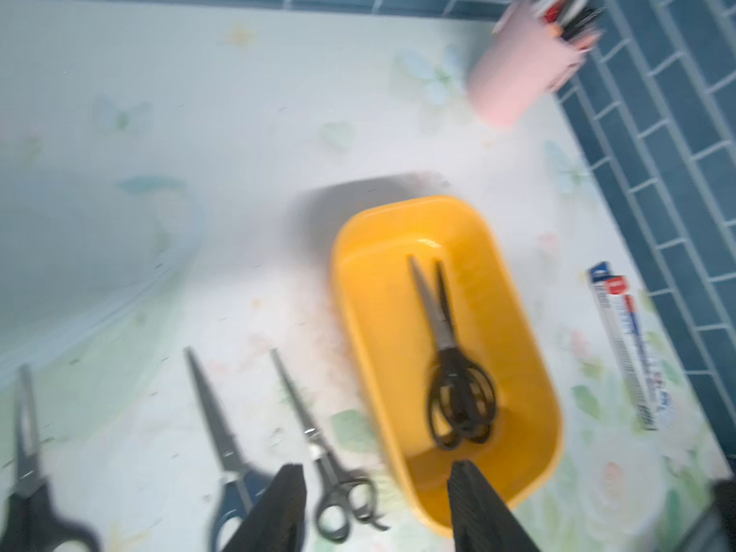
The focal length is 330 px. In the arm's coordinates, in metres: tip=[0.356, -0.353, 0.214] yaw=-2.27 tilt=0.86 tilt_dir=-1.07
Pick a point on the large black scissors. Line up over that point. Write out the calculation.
Large black scissors: at (350, 492)
Going straight down, the gripper lands at: (286, 418)
Offset right in the image ≈ 0.056 m
Offset up in the image ≈ -0.055 m
Image right, in the arm's axes = (cos(yaw), sin(yaw)) = (cos(-2.27), sin(-2.27)) = (-0.644, -0.765)
Image up, in the arm's axes = (-sin(yaw), cos(yaw)) = (0.765, -0.644)
Move = offset right * image right + offset up * image up = 0.056 * (-0.644, -0.765) + (-0.055) * (0.765, -0.644) = (-0.078, -0.007) m
New position = tip + move = (0.356, -0.353) + (-0.078, -0.007) = (0.278, -0.360) m
Length of the move = sqrt((-0.078)^2 + (-0.007)^2) = 0.078 m
Lined up before the move (within 0.02 m)? 0.078 >= 0.02, so no
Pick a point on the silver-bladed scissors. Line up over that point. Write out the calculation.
Silver-bladed scissors: at (246, 484)
Going straight down, the gripper lands at: (286, 418)
Offset right in the image ≈ -0.025 m
Offset up in the image ≈ -0.042 m
Image right, in the arm's axes = (cos(yaw), sin(yaw)) = (cos(-2.27), sin(-2.27)) = (-0.644, -0.765)
Image up, in the arm's axes = (-sin(yaw), cos(yaw)) = (0.765, -0.644)
Move = offset right * image right + offset up * image up = -0.025 * (-0.644, -0.765) + (-0.042) * (0.765, -0.644) = (-0.016, 0.046) m
New position = tip + move = (0.356, -0.353) + (-0.016, 0.046) = (0.340, -0.307) m
Length of the move = sqrt((-0.016)^2 + 0.046^2) = 0.049 m
Lined up before the move (within 0.02 m)? 0.049 >= 0.02, so no
